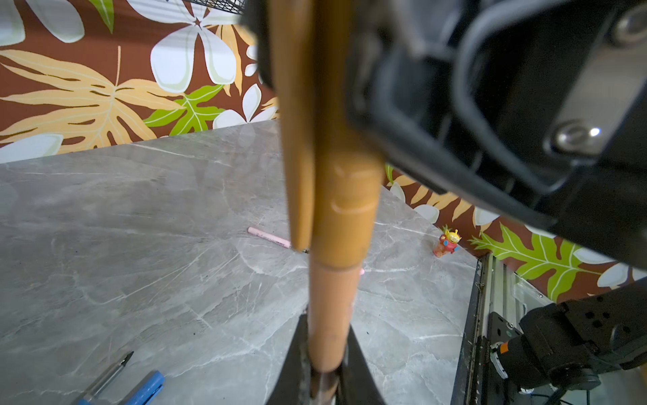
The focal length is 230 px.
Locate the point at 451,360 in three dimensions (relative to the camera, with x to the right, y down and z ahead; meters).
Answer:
(0.214, 0.249, 0.378)

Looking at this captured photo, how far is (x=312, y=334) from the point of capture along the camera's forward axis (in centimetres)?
6.6

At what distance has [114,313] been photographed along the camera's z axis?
0.271 m

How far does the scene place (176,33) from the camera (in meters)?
0.426

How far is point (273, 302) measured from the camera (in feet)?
1.126

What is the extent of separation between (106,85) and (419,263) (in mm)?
685

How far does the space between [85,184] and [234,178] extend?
0.232m

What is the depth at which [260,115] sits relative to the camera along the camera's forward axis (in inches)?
27.96

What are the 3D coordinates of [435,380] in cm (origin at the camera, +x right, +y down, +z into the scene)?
(17.2, 25.7, 34.6)

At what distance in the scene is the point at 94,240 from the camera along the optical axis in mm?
318

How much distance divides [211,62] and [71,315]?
1.573 feet

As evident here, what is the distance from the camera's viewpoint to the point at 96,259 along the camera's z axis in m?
0.304

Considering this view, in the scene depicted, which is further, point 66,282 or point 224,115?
point 224,115

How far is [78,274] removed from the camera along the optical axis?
0.937 feet

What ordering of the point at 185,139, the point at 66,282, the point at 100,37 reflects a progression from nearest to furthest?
1. the point at 66,282
2. the point at 100,37
3. the point at 185,139

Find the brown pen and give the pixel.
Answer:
(331, 315)

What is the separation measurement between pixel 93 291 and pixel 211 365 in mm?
169

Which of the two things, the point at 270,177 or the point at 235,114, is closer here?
the point at 270,177
